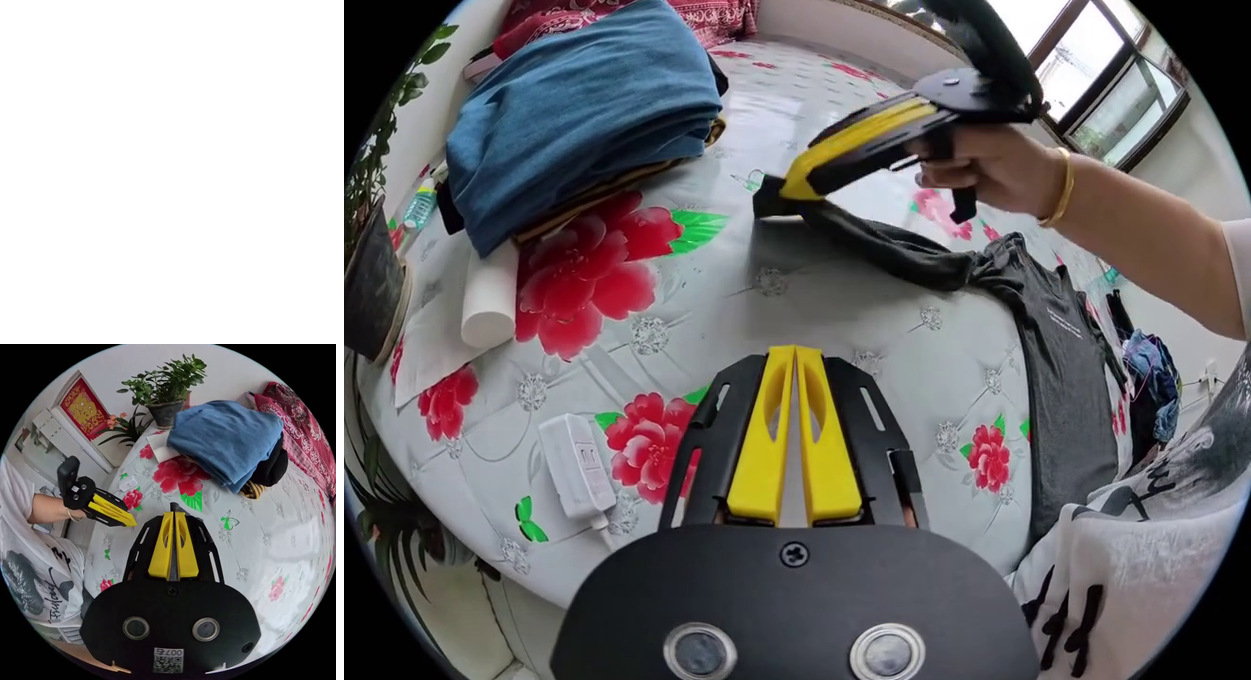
Input: I need to know: is the spot at pixel (232,571) nearer the camera than the spot at pixel (114,576) is?
Output: yes
Input: Would you say the spot at pixel (198,478) lies more than 11 cm from where the camera is?
Output: yes
Input: Work out which of the spot at pixel (224,451) and the spot at pixel (176,456) is closer to the camera.
Output: the spot at pixel (224,451)
Input: What's the distance to the spot at pixel (125,496) from the camera position? Roughly is fine.
Output: 30 cm
